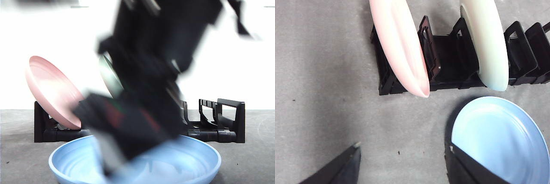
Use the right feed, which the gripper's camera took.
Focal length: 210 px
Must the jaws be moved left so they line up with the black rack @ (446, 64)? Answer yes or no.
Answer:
no
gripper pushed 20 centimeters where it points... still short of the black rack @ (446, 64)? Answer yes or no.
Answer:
yes
